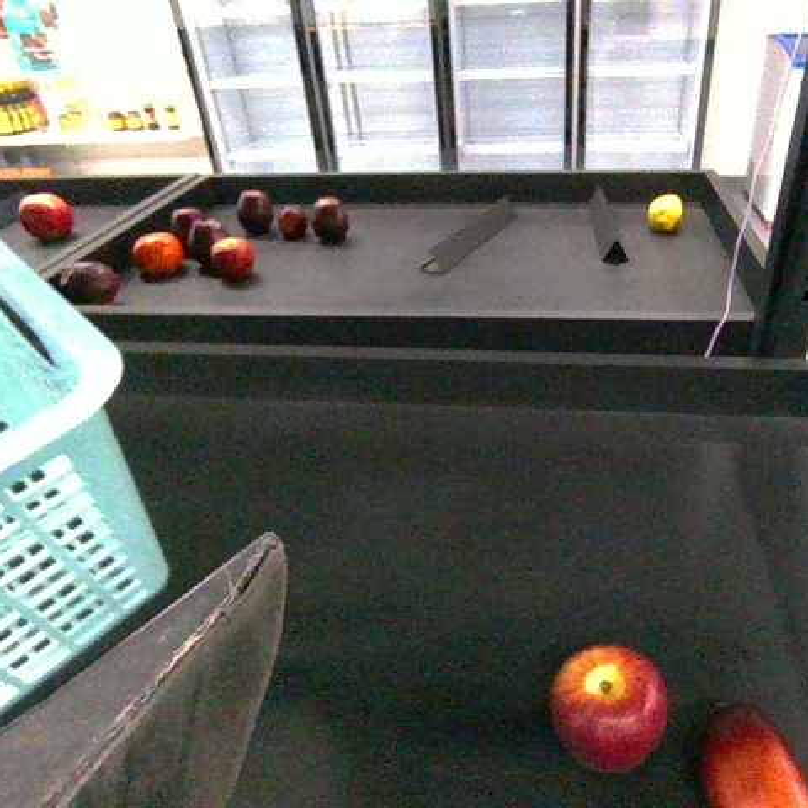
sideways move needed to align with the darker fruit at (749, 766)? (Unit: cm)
Right by 14.9 cm.
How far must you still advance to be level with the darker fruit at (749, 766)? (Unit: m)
0.181 m.
